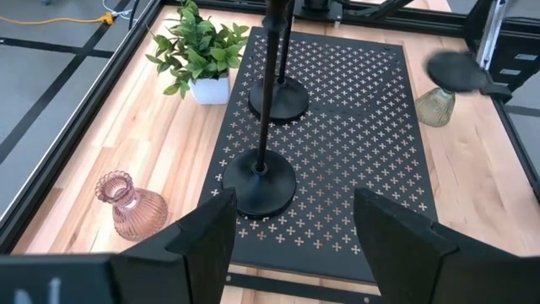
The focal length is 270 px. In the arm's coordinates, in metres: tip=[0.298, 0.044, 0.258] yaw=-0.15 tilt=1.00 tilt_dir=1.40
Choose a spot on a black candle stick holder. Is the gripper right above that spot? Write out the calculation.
Black candle stick holder: pixel (291, 96)
Going straight down, the gripper lands: below the picture
Offset right in the picture ≈ 0.013 m
Offset up in the picture ≈ 0.181 m
Picture right, in the arm's axes = (cos(yaw), sin(yaw)) = (cos(-0.15), sin(-0.15)) = (0.989, -0.149)
Picture up, in the arm's axes = (-sin(yaw), cos(yaw)) = (0.149, 0.989)
Move = offset right × picture right + offset up × picture up = 0.013 × (0.989, -0.149) + 0.181 × (0.149, 0.989) = (0.040, 0.177) m
New position = tip + move = (0.298, 0.044) + (0.040, 0.177) = (0.338, 0.221) m
Length of the move = √(0.040² + 0.177²) = 0.181 m
Lined up (within 0.02 m)? 0.181 ≥ 0.02, so no
